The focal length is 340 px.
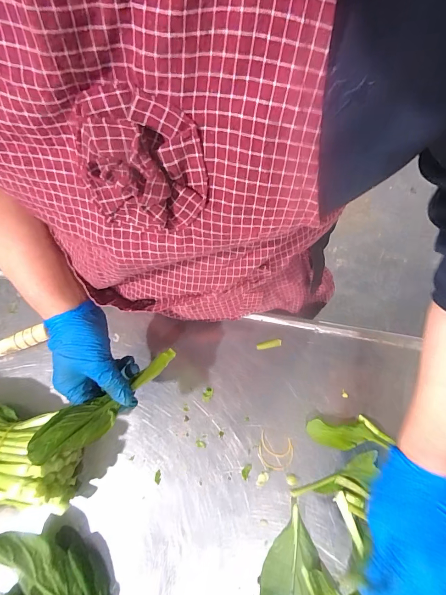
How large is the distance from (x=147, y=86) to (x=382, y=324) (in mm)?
1369

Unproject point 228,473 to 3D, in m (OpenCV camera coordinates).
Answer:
(0.007, 0.223, 0.431)

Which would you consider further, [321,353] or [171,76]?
[321,353]

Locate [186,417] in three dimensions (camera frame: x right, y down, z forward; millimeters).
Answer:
(-50, 162, 462)

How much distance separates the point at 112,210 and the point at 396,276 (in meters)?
1.398

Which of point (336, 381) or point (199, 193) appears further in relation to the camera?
point (336, 381)

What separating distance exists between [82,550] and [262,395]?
0.937 ft

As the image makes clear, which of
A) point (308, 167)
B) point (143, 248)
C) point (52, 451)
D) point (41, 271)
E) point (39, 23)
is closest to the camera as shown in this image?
point (39, 23)

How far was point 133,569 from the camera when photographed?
0.405 meters

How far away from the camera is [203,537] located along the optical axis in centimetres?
41.1

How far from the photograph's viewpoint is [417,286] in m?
1.328

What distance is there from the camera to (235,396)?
46.7 cm

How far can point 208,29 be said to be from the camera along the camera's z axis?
0.138 metres

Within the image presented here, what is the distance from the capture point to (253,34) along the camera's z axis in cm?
13.5

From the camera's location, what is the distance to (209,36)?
0.141 m

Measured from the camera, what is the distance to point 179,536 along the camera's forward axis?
41.2 cm

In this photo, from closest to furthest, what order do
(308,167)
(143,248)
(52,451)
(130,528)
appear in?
(308,167) < (143,248) < (52,451) < (130,528)

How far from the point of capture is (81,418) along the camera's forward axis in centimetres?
34.4

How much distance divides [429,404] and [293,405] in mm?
193

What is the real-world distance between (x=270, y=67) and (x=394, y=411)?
42.9 centimetres

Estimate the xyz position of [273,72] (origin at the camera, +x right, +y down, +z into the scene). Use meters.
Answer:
(0.021, -0.094, 0.143)

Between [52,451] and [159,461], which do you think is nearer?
[52,451]

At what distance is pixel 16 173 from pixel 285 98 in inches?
6.40
